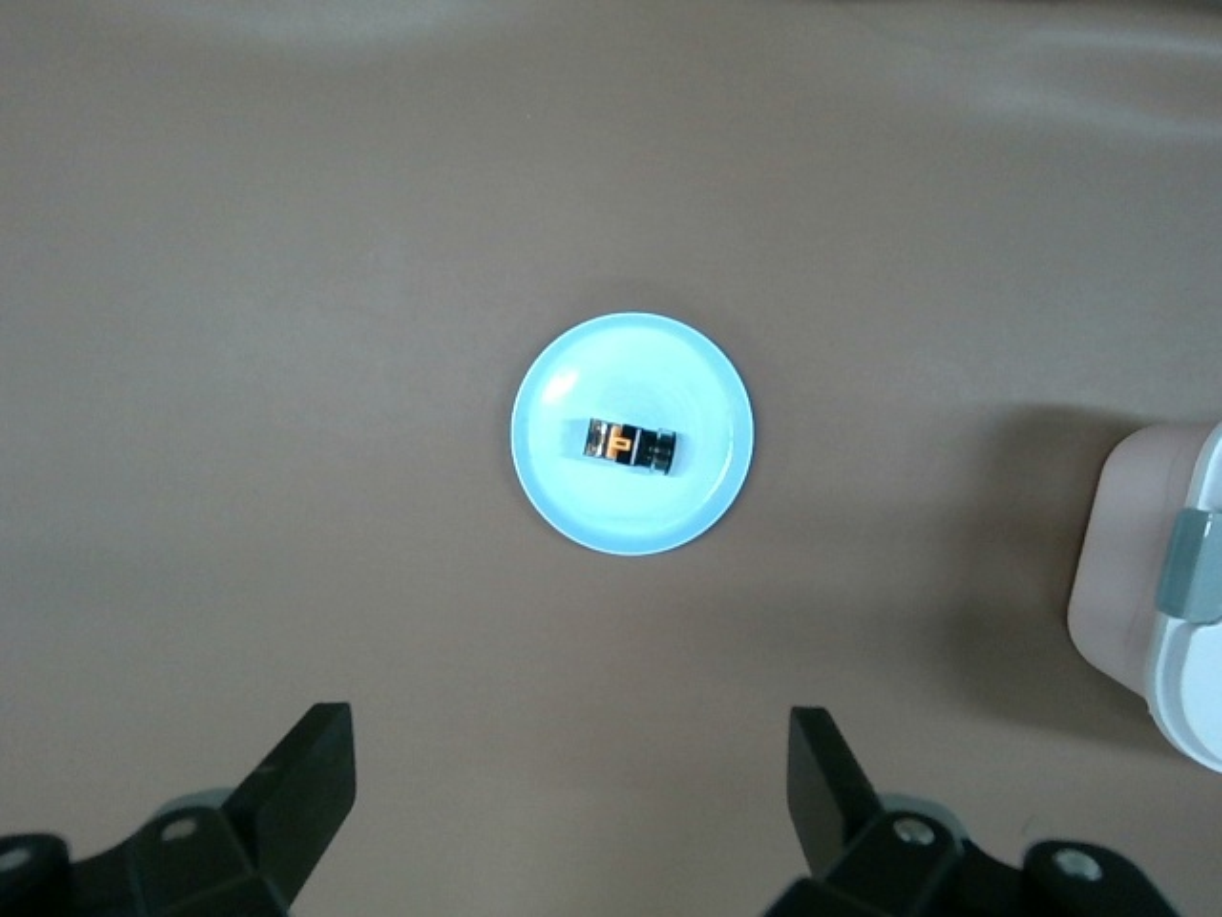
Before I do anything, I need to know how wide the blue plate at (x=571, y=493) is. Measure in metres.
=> About 0.186m.
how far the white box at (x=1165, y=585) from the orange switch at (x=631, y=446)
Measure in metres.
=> About 0.347m.
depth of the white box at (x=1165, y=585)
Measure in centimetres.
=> About 43.8cm.
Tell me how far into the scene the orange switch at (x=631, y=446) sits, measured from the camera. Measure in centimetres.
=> About 54.8cm.
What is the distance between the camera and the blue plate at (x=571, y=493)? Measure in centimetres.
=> About 58.4cm.
